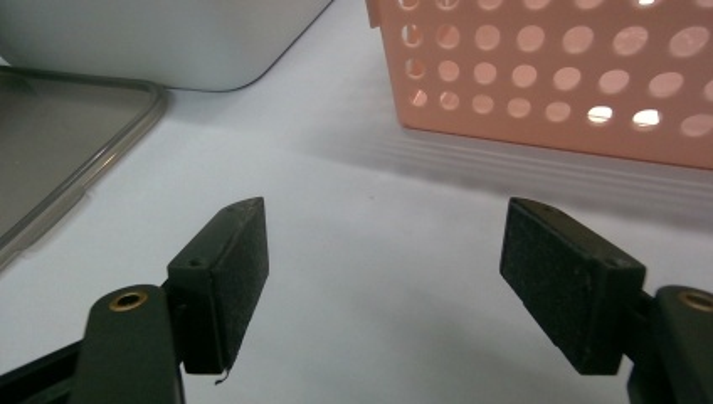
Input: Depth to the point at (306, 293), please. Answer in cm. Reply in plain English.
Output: It's 14.3 cm away.
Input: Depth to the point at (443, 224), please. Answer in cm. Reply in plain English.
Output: It's 15.2 cm away.
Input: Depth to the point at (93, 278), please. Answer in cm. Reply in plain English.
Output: It's 16.9 cm away.
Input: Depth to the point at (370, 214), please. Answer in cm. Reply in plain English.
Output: It's 16.3 cm away.
